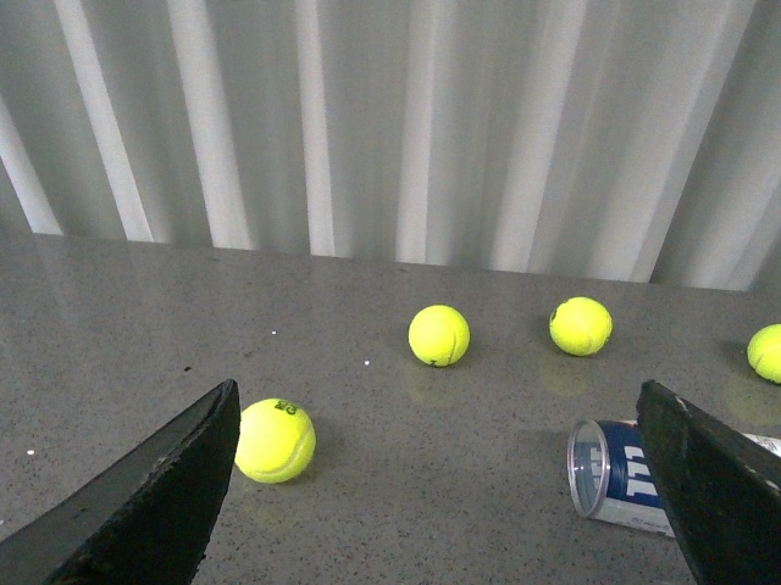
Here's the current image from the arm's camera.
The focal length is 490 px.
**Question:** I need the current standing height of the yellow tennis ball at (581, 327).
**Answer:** 6.2 centimeters

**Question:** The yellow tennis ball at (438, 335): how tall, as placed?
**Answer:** 6.1 centimeters

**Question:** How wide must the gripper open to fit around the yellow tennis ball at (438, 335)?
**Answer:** 6.6 centimeters

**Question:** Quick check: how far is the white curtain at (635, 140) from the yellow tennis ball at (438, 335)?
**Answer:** 39.6 centimeters

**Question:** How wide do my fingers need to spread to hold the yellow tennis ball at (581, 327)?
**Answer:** 6.8 centimeters

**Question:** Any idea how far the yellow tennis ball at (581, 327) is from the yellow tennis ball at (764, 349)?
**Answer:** 20.7 centimeters

